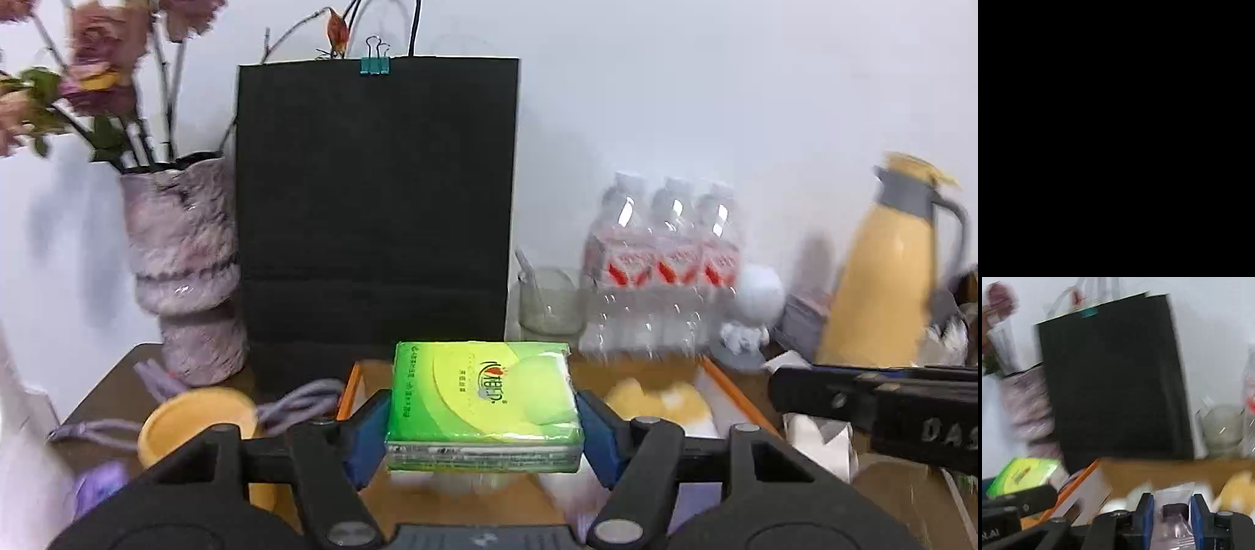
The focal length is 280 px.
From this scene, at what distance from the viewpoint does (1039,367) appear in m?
0.587

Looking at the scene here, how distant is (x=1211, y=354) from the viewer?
0.491 m

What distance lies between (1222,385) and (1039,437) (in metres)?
0.397

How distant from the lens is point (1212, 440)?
0.495 m

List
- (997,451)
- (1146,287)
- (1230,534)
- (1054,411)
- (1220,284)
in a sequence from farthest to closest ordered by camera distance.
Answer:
(997,451) > (1054,411) > (1146,287) > (1220,284) > (1230,534)

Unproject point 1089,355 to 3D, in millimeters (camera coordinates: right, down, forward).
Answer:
(-52, -100, 484)

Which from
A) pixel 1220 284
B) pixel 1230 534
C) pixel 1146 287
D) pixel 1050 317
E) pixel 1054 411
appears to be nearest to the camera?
pixel 1230 534

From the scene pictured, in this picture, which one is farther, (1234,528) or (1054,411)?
(1054,411)

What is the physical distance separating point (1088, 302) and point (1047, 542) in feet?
1.666

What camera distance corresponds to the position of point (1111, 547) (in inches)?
2.86

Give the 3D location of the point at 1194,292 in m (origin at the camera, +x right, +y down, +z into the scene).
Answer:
(0.128, -0.221, 0.466)

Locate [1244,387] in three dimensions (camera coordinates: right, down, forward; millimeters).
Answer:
(212, -46, 444)

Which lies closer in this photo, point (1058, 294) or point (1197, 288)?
point (1197, 288)

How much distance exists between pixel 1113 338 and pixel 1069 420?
0.612ft

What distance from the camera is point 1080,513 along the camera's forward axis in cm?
42.1

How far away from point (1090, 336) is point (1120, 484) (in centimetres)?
25.8

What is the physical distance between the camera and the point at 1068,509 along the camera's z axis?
40.2 centimetres

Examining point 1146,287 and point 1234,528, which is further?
point 1146,287

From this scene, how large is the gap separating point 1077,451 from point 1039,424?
0.109 meters

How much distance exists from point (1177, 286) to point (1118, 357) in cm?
17.7

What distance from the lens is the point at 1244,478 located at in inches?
13.98

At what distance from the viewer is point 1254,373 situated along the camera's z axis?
1.432 feet

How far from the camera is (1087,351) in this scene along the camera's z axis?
19.06 inches
